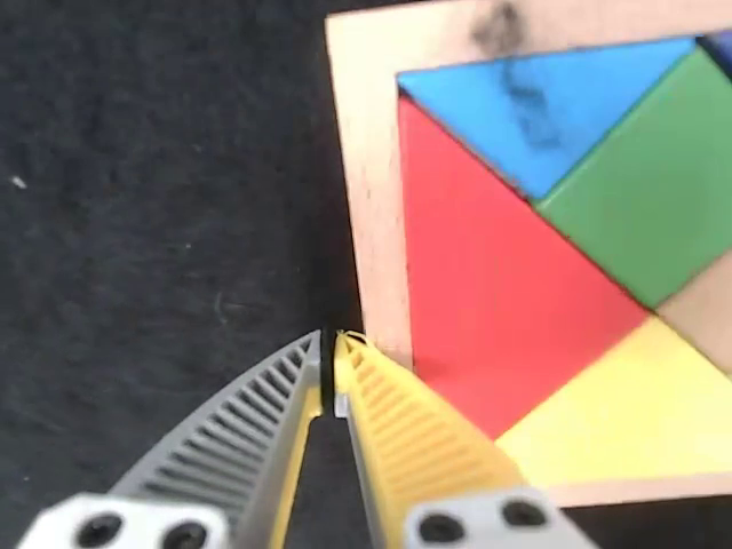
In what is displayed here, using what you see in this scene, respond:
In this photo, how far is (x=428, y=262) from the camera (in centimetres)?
10.7

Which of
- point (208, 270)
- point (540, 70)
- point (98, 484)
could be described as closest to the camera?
point (540, 70)

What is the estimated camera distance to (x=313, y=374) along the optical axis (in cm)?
11.3

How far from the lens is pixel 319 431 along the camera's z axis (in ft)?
0.442

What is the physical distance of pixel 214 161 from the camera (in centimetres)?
10.1

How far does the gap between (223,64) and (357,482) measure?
0.362ft

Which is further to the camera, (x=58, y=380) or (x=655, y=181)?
(x=58, y=380)

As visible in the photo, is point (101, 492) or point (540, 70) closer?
point (540, 70)

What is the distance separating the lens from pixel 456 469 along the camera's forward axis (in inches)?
3.42

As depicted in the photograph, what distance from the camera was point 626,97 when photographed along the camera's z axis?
0.303ft

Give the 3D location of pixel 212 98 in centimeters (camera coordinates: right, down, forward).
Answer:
(-2.6, -3.1, 9.5)

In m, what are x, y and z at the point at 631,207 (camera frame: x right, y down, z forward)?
(0.054, -0.012, 0.102)

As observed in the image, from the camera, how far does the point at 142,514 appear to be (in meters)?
0.071

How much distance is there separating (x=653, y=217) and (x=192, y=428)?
0.096m

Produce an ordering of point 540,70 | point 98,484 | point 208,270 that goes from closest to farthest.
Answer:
point 540,70
point 208,270
point 98,484

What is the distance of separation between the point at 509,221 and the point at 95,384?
0.103 m

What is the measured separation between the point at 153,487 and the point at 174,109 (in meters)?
0.065

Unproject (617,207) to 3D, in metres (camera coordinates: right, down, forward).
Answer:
(0.051, -0.012, 0.102)

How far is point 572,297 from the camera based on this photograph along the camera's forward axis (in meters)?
0.112

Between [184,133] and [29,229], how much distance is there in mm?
39

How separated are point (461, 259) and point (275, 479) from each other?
0.055 m

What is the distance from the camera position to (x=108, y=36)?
0.090 m

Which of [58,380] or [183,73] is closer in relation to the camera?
[183,73]
